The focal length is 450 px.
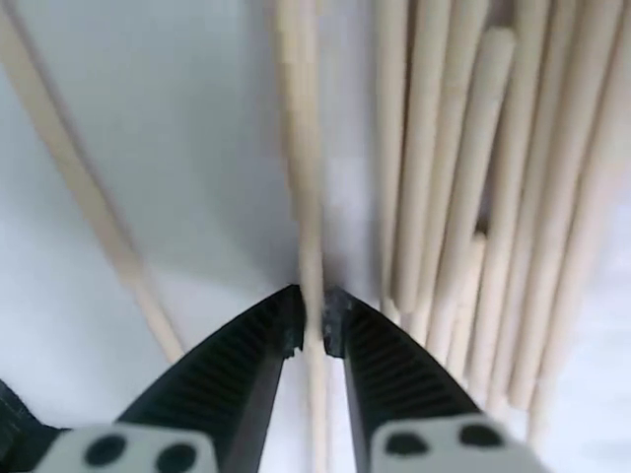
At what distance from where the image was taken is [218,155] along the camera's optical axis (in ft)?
0.39

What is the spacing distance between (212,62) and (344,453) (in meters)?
0.16

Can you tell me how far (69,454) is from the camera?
2.79 inches

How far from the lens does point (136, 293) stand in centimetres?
14.8

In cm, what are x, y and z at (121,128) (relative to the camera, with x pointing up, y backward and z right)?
(2.6, -11.7, -4.9)

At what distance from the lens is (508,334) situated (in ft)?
0.46

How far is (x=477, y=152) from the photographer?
106 mm

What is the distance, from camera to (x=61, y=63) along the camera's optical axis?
0.11m

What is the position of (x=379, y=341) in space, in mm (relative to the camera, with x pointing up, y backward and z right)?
(-27, -107, 16)

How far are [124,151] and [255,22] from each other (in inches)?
1.97

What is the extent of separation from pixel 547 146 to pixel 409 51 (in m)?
0.04

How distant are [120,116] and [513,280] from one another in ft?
0.38

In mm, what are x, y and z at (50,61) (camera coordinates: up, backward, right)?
(41, -109, -63)

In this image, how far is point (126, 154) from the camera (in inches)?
4.79

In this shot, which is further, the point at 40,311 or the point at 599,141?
the point at 40,311

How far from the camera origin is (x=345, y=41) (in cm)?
10.0

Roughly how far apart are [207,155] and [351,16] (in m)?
0.05

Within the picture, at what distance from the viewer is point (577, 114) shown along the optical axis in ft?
0.32

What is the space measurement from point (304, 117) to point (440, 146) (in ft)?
0.11

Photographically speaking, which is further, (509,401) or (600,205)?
(509,401)
